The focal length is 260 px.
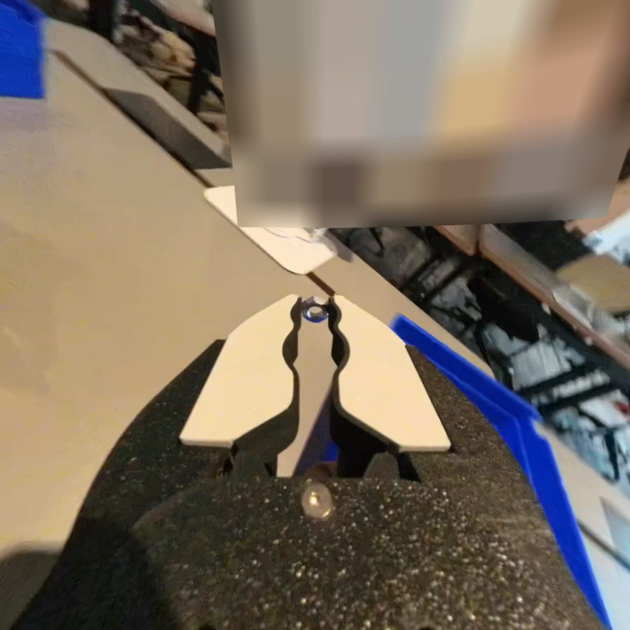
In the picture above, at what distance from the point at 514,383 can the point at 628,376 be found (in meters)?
0.869

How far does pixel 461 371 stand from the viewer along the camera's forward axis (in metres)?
0.321

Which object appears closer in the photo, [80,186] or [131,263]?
[131,263]

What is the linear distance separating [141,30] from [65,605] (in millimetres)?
4789

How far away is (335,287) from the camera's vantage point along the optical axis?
0.465 metres

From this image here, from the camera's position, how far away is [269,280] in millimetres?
397

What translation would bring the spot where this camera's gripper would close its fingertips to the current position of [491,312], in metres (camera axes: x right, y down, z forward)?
(1.240, -0.009, 1.712)

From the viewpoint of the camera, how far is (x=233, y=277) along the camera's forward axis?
367 mm

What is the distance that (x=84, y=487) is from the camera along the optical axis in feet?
0.594

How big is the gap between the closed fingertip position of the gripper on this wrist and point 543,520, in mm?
114

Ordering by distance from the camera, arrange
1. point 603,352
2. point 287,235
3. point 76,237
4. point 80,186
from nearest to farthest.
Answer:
point 76,237, point 80,186, point 287,235, point 603,352

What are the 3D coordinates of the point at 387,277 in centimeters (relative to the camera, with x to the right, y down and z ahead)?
(63.6, -32.6, 231.3)

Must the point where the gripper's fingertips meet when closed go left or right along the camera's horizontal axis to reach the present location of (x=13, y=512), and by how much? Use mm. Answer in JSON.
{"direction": "left", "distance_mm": 183}

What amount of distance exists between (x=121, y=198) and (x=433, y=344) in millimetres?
450

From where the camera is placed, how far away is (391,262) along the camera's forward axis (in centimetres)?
255.1

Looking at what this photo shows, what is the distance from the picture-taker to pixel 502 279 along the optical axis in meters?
1.463

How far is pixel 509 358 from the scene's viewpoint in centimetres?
230.4

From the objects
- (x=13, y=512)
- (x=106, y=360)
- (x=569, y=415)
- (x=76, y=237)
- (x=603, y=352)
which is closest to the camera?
(x=13, y=512)

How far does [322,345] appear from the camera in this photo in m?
0.367

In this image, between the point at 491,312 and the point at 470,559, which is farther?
the point at 491,312

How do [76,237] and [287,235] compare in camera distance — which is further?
[287,235]

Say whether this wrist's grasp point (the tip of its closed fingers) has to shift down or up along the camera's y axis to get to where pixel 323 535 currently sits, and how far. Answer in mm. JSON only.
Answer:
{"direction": "down", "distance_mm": 47}

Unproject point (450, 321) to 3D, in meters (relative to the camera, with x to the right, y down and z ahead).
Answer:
(1.180, 0.053, 2.300)

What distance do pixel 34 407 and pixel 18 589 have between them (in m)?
0.105

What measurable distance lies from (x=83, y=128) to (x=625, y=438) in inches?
153.74

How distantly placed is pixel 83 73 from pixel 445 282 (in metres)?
1.954

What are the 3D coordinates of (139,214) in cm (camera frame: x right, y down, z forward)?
(-23.7, -13.5, 35.7)
